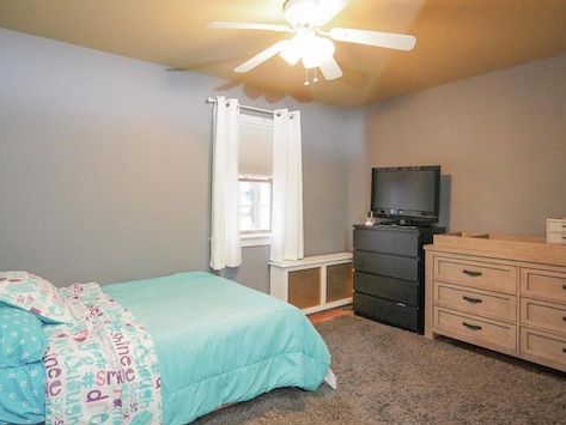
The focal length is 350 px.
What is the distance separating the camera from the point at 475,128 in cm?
345

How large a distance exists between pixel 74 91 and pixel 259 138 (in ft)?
5.85

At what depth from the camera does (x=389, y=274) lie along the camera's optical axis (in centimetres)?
363

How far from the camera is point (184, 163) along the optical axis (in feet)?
11.1

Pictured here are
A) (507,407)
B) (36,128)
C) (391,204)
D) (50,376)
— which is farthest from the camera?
(391,204)

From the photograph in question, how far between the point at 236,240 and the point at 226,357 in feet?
5.39

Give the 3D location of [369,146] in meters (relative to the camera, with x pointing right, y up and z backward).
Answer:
(1.11, 0.85, -4.47)

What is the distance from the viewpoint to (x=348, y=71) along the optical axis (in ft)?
10.7

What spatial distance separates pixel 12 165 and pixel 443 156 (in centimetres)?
388

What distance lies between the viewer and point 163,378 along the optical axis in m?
1.79

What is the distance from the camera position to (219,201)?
11.2 feet

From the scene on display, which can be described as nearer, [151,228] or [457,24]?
[457,24]

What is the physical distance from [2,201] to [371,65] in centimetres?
315

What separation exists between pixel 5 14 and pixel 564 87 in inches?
168

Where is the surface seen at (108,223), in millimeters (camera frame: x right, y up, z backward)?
(-1482, -85, -3001)

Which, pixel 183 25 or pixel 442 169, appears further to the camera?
pixel 442 169

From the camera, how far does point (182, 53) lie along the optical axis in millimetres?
2903

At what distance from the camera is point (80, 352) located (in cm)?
167

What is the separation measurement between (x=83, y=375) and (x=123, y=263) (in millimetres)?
1577

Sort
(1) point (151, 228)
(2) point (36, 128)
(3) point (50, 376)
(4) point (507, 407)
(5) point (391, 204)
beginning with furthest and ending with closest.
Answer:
(5) point (391, 204), (1) point (151, 228), (2) point (36, 128), (4) point (507, 407), (3) point (50, 376)

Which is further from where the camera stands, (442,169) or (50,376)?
(442,169)

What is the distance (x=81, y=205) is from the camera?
2.88m

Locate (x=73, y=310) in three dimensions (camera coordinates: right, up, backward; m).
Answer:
(-1.26, -0.59, -2.16)
